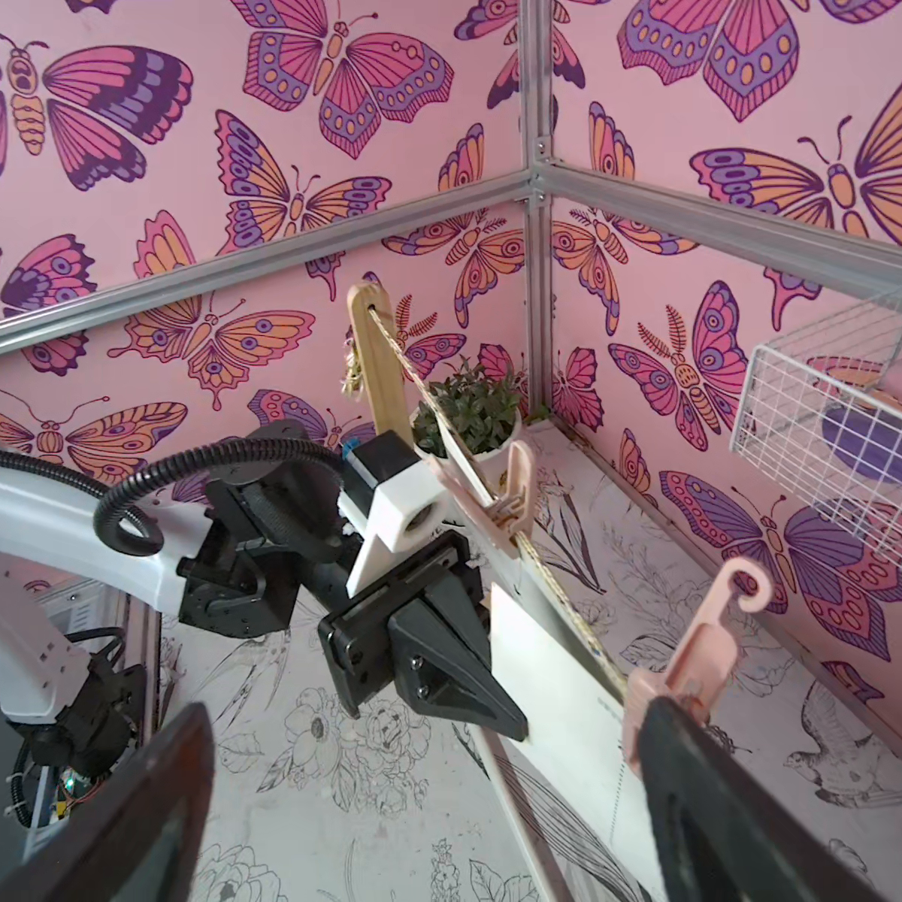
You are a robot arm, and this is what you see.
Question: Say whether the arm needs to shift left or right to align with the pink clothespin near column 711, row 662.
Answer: right

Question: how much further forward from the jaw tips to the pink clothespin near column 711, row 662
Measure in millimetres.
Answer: 44

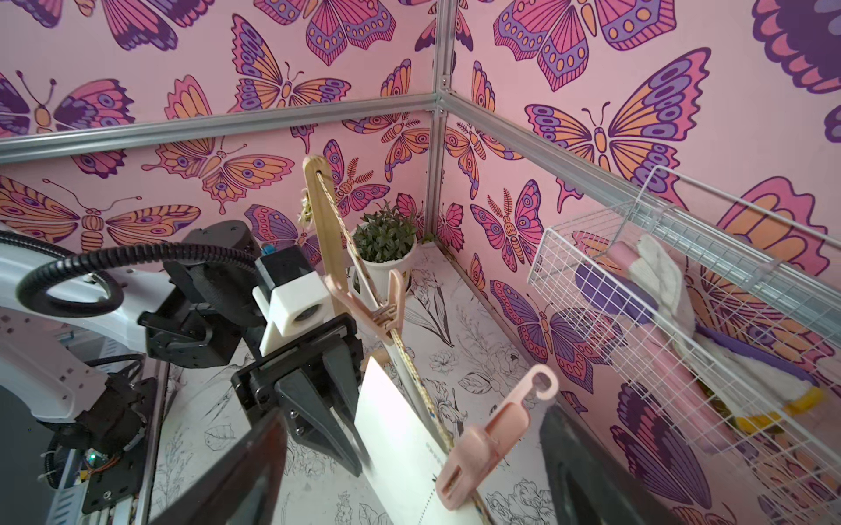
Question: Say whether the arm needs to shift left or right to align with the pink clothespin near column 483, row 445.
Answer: right

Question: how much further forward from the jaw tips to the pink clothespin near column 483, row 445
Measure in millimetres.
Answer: 8

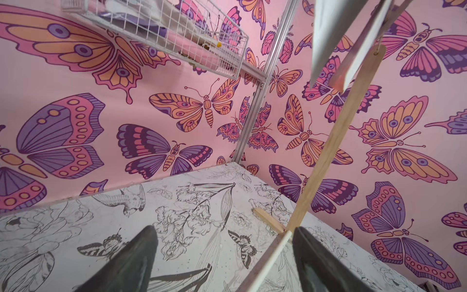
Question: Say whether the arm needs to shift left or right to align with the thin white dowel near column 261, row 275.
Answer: right

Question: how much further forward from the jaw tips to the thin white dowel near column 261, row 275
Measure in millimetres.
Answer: 110

